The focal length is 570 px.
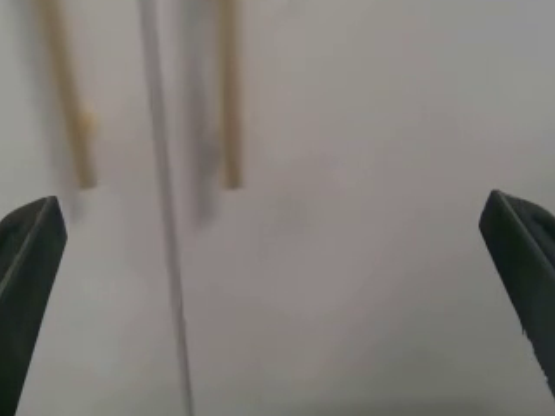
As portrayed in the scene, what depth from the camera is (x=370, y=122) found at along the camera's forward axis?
30.9 cm

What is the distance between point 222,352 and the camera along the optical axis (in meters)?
0.416

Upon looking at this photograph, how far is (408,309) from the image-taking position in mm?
401

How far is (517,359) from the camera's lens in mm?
443

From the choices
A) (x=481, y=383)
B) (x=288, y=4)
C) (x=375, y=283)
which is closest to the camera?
(x=288, y=4)

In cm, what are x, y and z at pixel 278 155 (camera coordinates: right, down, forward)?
(-0.1, -2.9, 31.7)

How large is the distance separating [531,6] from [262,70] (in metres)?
0.131

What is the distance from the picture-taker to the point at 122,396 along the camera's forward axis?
1.441 ft

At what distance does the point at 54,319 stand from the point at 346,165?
0.228 metres

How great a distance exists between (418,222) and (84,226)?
20.5 cm

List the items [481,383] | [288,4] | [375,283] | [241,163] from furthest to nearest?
[481,383] > [375,283] > [241,163] > [288,4]

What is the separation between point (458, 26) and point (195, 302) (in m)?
0.232

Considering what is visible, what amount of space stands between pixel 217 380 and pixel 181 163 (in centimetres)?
20.1

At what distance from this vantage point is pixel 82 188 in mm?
302

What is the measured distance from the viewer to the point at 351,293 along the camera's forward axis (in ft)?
1.271

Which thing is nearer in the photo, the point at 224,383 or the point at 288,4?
the point at 288,4

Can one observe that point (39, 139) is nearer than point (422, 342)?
Yes

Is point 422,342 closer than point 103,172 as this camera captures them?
No

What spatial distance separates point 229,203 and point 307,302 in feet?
0.327

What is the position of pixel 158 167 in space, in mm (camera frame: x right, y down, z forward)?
(-68, -23, 316)

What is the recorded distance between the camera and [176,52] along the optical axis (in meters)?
0.279

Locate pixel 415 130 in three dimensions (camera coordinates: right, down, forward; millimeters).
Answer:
(73, -41, 315)

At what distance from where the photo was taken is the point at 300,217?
34.5cm
